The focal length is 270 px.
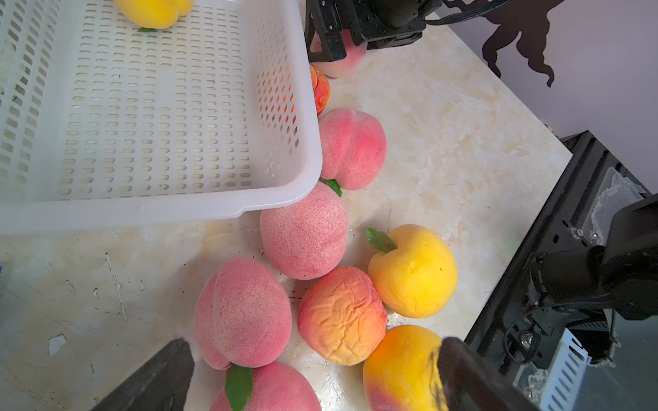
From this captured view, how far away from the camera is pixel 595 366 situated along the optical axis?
0.346m

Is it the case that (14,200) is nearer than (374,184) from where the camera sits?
Yes

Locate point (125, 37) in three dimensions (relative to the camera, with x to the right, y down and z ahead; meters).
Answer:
(-0.230, -0.177, 0.284)

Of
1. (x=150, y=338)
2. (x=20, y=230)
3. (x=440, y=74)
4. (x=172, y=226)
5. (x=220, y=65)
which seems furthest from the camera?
(x=440, y=74)

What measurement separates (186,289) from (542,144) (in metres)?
0.568

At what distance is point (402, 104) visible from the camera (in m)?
0.400

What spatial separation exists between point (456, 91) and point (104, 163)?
0.490 metres

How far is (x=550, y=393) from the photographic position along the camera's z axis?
314 mm

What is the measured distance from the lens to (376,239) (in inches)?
11.04

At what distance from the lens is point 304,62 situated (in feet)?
0.737

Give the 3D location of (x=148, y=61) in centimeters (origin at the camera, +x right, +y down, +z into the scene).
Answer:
(-20.3, -15.1, 28.4)

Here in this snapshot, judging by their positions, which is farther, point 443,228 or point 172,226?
point 443,228

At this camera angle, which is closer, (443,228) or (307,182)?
(307,182)

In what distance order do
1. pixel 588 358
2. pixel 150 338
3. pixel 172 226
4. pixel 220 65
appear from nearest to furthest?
pixel 150 338 < pixel 172 226 < pixel 220 65 < pixel 588 358

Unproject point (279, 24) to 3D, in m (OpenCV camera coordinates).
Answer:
(-0.049, -0.162, 0.252)

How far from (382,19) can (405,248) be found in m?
0.204

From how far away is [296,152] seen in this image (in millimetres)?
213

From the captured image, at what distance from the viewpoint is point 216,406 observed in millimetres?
169

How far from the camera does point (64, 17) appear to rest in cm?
26.2

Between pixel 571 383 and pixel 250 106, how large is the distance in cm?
47.9

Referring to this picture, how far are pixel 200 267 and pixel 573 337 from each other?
44.6 cm

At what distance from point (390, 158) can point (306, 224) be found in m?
0.197

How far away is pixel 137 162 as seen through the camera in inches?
9.72
